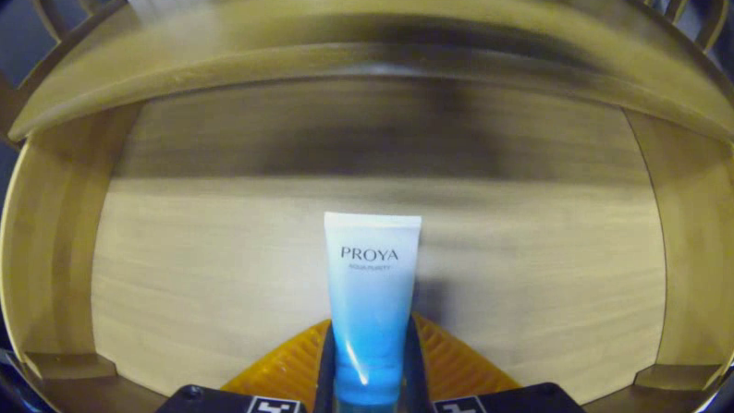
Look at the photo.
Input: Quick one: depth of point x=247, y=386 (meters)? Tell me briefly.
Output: Roughly 0.077 metres.
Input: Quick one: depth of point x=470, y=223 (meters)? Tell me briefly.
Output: Roughly 0.166 metres.
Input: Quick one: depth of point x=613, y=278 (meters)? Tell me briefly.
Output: Roughly 0.149 metres.
